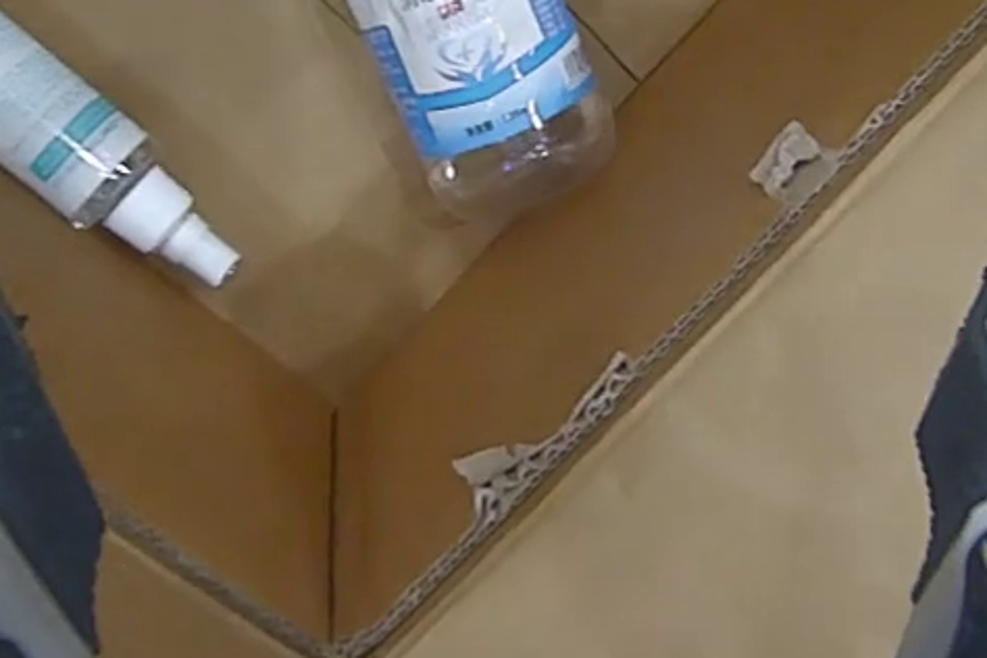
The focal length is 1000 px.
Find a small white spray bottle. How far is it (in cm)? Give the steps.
Location: (23, 113)
Endpoints: (17, 180), (95, 90)
Apparent size = √((95 - 17)² + (180 - 90)²) = 119 px
True size ≈ 3.8 cm
Depth = focal length · true size / apparent size = 1000 · 3.8 / 119 = 31.9 cm
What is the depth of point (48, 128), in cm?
32.0
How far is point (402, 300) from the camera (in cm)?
38.4
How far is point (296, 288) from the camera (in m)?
0.376
